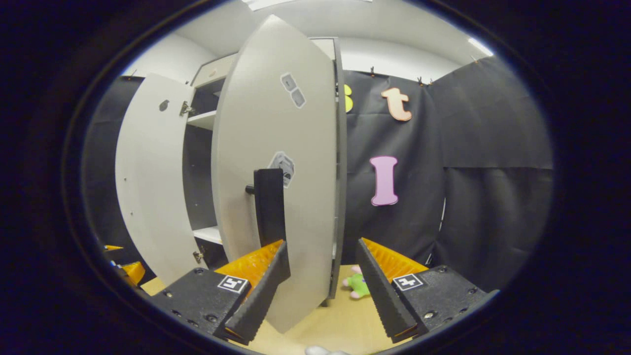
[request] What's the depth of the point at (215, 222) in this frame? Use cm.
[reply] approximately 55.4 cm
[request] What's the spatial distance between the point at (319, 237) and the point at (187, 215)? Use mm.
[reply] approximately 454 mm
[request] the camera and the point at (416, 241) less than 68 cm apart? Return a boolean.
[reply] false
